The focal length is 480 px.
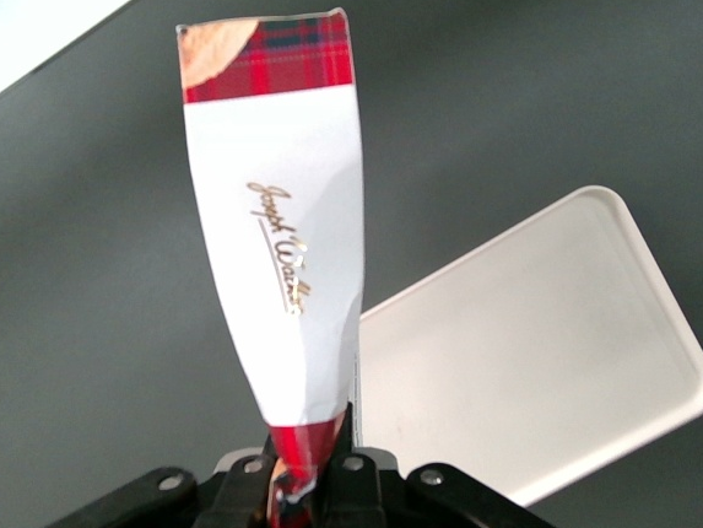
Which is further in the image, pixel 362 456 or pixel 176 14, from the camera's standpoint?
pixel 176 14

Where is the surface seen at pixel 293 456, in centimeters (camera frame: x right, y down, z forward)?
(-1.3, 4.2, 10.4)

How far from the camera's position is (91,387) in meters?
0.489

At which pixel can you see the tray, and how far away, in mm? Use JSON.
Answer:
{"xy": [526, 360], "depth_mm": 470}

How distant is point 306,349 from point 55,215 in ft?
1.559

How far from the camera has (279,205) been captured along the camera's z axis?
9.9cm

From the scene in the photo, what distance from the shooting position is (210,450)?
1.612ft

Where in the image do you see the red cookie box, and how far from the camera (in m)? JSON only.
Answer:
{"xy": [279, 262], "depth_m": 0.099}

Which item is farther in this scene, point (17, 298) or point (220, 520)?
point (17, 298)

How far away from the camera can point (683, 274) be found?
17.92 inches

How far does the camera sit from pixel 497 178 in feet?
1.491

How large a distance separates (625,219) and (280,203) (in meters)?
0.446

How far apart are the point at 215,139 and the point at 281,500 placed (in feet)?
0.259

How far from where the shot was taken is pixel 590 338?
0.464 meters

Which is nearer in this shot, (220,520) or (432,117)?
(220,520)

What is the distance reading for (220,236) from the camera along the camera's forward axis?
10.0 centimetres

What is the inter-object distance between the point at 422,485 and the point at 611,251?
42.3 cm

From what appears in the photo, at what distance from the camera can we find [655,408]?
466 mm

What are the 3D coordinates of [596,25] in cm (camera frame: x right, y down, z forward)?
(22.5, -21.9, 43.9)
